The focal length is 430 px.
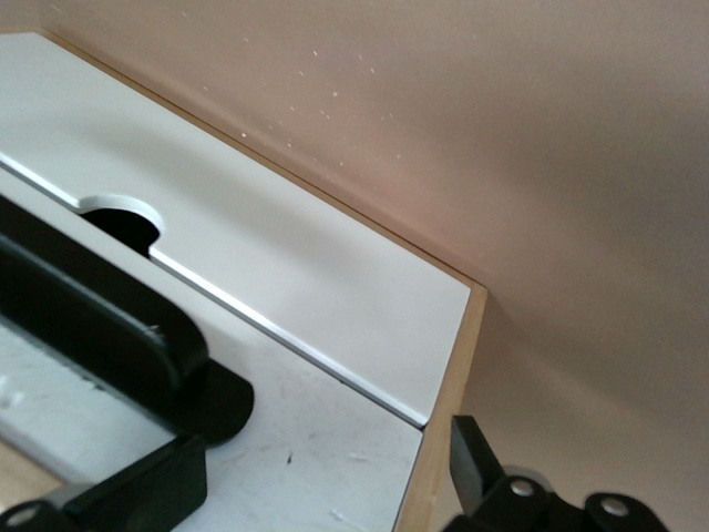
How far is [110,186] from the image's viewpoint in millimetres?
206

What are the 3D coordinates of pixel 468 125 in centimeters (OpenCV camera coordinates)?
(5.5, -7.1, 21.3)

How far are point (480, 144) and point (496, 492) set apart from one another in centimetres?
16.4

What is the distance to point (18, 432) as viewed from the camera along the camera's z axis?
13.1cm

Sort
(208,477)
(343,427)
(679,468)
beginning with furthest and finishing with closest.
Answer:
(679,468) → (343,427) → (208,477)

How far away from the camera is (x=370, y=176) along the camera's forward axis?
0.247 m

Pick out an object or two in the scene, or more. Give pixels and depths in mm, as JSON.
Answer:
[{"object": "handle", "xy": [105, 334], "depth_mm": 136}]

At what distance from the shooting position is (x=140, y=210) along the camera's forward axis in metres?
0.206

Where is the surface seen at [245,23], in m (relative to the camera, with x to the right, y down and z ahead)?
(-0.059, -0.130, 0.226)

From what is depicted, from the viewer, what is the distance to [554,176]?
0.690 feet

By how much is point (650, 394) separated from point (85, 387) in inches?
11.54

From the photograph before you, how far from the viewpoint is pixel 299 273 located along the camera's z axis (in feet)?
0.692

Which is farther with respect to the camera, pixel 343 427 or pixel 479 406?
pixel 479 406

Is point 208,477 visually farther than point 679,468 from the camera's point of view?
No

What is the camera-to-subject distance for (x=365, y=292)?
21.8 centimetres

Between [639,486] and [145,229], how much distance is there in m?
0.356

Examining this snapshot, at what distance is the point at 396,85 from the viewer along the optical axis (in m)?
0.215

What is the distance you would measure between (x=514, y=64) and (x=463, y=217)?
0.080m
